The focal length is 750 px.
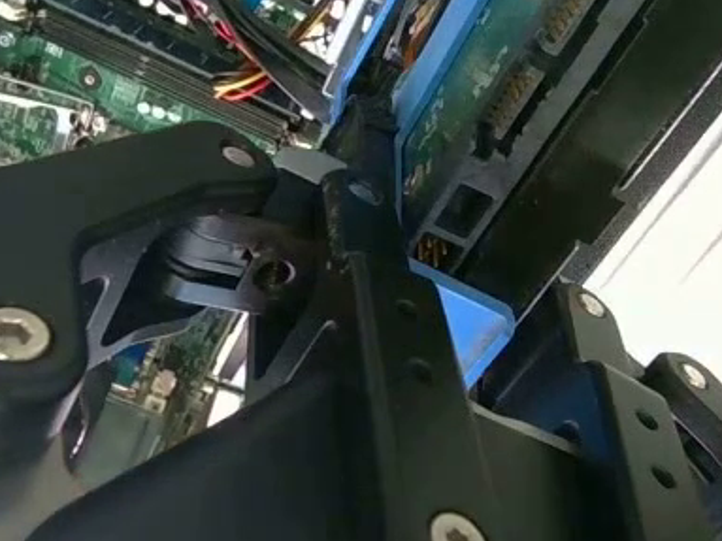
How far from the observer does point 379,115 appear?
149 mm

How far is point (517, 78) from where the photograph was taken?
10.9 cm

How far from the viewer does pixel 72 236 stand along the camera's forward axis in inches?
3.15

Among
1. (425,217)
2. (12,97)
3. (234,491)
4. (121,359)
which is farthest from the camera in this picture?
(121,359)

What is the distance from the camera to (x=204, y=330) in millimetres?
466

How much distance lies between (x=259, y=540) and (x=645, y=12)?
83 millimetres

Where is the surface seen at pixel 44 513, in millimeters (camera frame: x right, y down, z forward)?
(-27, 21, 66)

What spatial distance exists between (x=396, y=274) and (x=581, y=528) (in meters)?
0.036

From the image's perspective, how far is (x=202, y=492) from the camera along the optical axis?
0.216 ft

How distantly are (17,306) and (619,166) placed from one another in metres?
0.084

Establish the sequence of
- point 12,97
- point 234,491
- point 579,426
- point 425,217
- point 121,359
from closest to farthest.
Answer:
point 234,491 < point 579,426 < point 425,217 < point 12,97 < point 121,359

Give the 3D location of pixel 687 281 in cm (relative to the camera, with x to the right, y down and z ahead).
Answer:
(19.6, 0.7, 44.4)

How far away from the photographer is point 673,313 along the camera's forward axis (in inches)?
18.02

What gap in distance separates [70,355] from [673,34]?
8.6 centimetres

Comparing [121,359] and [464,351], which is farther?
[121,359]

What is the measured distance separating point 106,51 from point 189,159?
0.942 ft

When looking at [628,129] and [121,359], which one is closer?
[628,129]

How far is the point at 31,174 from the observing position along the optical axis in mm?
85

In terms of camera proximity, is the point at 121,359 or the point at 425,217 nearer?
the point at 425,217

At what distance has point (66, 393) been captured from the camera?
6.6 cm

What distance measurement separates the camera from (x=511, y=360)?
122mm

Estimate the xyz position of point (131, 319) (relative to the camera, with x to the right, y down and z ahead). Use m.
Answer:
(-0.031, 0.006, 0.102)
